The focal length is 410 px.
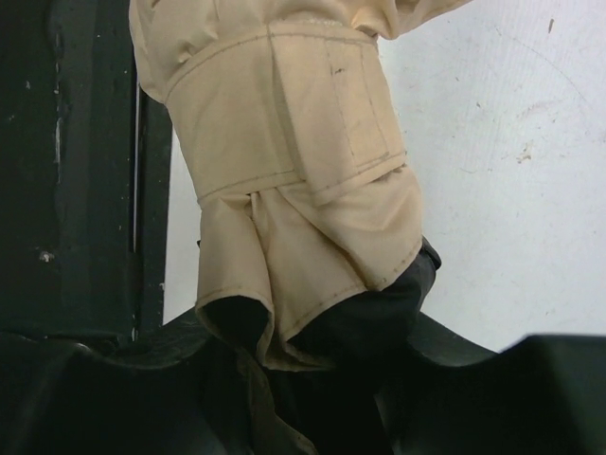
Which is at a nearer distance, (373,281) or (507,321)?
(373,281)

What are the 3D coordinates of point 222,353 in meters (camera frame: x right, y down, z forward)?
(-0.016, 0.025, 0.081)

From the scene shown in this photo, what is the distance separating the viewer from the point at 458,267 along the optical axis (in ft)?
1.436

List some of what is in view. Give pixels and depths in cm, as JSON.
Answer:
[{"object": "canopy", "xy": [283, 133], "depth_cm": 7.8}]

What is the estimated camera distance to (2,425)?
0.100ft

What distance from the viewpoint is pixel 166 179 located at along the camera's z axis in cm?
39.3

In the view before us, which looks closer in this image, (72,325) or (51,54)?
(51,54)

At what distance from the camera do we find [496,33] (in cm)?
38.3

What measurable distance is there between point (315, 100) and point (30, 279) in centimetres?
42.3

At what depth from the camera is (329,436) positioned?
92 mm

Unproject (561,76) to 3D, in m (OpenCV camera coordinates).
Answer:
(0.258, -0.151, 0.397)

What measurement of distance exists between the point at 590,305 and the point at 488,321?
12.6 centimetres

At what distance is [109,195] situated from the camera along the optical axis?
0.390 meters

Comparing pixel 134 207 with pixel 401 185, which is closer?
pixel 401 185

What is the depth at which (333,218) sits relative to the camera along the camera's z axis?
0.078 m

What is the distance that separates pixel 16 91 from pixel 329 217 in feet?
1.303

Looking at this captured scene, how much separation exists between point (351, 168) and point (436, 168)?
355 mm

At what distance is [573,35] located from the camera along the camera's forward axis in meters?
0.389
